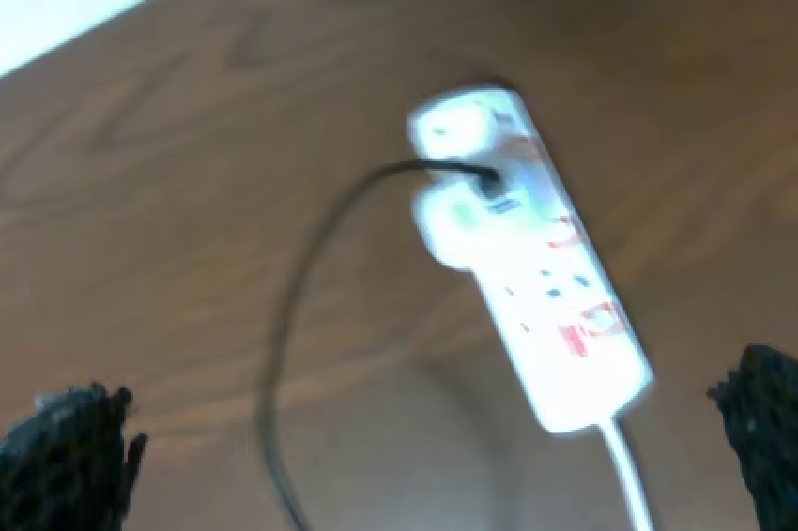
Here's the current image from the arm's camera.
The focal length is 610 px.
finger-to-white adapter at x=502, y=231 gap (inches): 9.5
